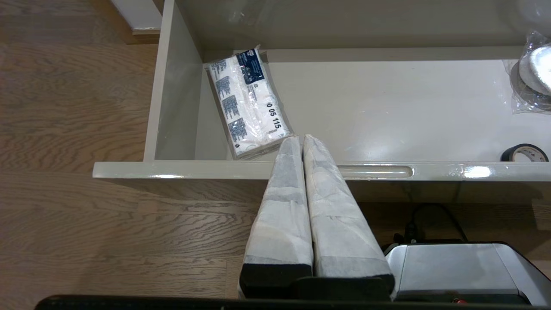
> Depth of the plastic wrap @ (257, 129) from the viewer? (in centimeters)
Its depth is about 48.7 centimeters.
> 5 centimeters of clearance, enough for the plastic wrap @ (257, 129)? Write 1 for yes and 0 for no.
0
